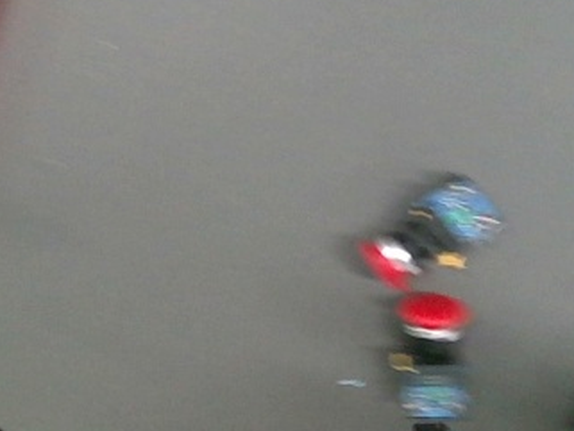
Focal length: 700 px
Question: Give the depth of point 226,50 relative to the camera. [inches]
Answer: 17.1

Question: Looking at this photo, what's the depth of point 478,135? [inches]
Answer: 17.3

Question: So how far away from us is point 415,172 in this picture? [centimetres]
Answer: 44.8

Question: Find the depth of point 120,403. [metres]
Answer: 0.503

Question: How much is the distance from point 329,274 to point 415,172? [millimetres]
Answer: 88

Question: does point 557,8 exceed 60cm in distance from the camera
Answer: No

